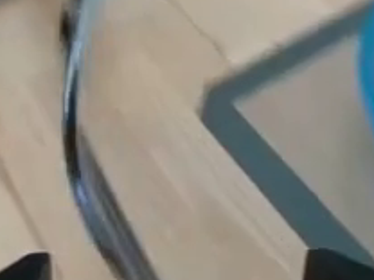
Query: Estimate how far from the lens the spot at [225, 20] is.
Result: It's 0.484 meters away.
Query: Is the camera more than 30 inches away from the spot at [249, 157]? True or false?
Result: False.
